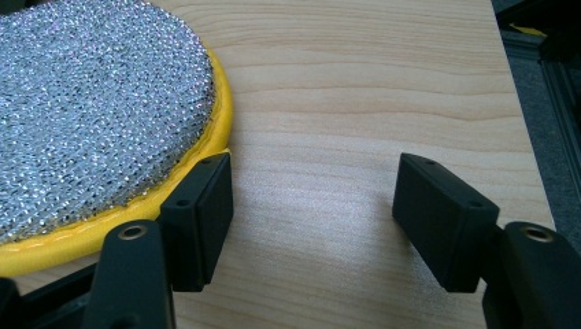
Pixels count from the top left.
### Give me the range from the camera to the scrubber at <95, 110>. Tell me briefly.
The depth of the scrubber at <95, 110> is 0.101 meters.

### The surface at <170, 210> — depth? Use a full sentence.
Seen from the camera, the surface at <170, 210> lies at a depth of 0.064 meters.

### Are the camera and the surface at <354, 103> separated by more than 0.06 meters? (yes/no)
yes

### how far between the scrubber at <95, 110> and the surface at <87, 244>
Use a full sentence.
The 3D distance between the scrubber at <95, 110> and the surface at <87, 244> comes to 0.045 meters.

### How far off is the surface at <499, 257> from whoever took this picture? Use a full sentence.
The estimated depth of the surface at <499, 257> from the camera is 0.063 meters.

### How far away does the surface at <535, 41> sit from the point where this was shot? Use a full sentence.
In camera coordinates, the surface at <535, 41> has a depth of 1.162 meters.

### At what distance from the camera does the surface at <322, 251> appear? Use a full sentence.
The picture puts the surface at <322, 251> at a depth of 0.109 meters.

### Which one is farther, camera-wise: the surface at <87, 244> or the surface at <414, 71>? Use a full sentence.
As for the surface at <87, 244> and the surface at <414, 71>, the farther away is the surface at <414, 71>.

